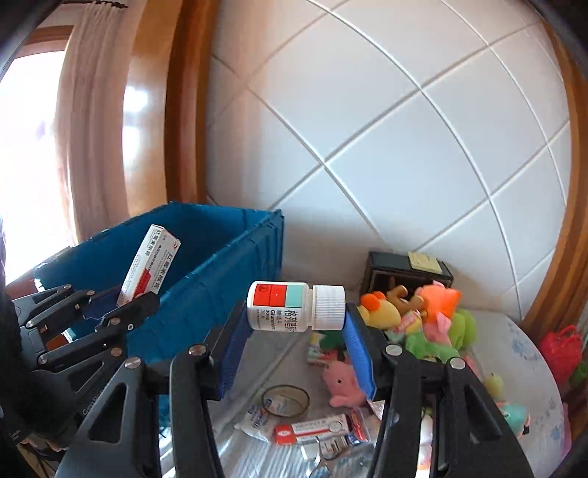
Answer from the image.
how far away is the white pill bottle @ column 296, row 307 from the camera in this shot 4.2 in
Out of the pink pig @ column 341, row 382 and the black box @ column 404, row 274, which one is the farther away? The black box
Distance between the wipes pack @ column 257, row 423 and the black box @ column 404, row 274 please 21.4 in
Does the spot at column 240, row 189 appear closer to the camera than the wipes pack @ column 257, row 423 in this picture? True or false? False
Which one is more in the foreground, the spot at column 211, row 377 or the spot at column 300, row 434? The spot at column 211, row 377
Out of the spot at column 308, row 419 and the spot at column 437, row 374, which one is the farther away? The spot at column 308, row 419
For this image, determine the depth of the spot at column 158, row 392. 2.4 in
